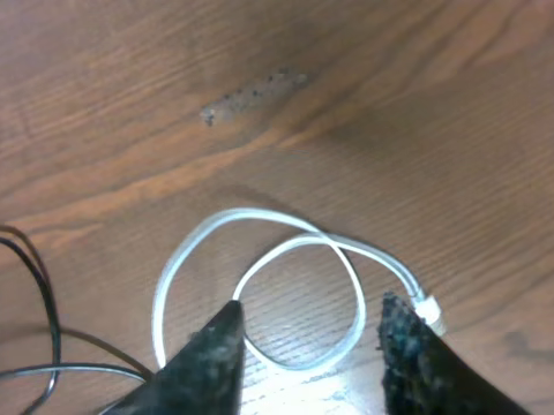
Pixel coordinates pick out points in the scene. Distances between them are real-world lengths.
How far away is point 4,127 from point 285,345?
268mm

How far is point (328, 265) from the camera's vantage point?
0.860 ft

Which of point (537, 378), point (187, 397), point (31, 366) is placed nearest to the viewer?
point (187, 397)

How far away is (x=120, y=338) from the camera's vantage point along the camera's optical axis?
0.916 ft

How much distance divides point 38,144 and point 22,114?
2.7 centimetres

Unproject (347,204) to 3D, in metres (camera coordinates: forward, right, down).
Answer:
(0.263, 0.051, -0.002)

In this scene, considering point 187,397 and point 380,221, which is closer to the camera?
point 187,397

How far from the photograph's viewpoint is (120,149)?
0.287m

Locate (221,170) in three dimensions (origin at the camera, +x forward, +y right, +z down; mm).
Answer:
(276, -40, -27)

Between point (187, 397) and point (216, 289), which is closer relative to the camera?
point (187, 397)

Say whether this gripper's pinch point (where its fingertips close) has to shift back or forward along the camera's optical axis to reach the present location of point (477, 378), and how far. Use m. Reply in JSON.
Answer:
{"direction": "back", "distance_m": 0.036}

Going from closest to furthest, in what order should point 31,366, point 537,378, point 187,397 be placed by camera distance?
point 187,397 < point 537,378 < point 31,366

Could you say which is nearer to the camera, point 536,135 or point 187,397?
point 187,397

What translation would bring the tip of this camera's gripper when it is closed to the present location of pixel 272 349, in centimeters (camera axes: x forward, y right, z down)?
(16.9, -1.0, 6.6)

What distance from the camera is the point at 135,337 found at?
278 mm

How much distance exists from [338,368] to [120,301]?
0.164 m

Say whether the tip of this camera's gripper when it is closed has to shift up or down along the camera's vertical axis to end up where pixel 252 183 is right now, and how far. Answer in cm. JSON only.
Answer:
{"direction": "up", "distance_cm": 5.2}

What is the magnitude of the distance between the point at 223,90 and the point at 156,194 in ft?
0.298

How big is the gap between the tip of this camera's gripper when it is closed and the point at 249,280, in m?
0.177

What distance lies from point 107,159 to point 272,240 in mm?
137

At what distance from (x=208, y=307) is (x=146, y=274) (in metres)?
0.051

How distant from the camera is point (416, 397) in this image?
0.077 metres

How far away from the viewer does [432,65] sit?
260 mm

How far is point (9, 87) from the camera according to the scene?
301 mm

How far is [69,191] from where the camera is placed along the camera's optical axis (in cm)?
29.0

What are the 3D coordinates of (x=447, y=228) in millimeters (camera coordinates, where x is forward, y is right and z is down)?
(252, 119, 15)

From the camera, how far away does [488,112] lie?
0.252m
